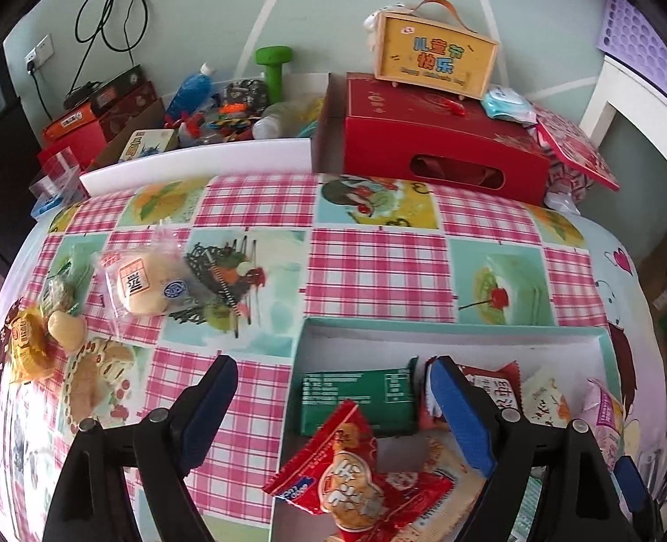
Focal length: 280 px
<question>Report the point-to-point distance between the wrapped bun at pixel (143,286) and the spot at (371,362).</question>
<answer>0.187 m</answer>
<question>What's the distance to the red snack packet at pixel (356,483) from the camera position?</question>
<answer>0.097 m</answer>
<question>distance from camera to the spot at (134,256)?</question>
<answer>0.180 m</answer>
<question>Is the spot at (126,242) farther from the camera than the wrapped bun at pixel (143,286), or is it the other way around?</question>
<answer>the spot at (126,242)</answer>
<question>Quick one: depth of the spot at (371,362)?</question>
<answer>0.190 m</answer>
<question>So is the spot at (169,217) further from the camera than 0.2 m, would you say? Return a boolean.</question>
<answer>true</answer>
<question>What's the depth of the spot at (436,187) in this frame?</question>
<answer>0.289 m</answer>
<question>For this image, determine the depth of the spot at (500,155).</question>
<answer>0.324 m</answer>
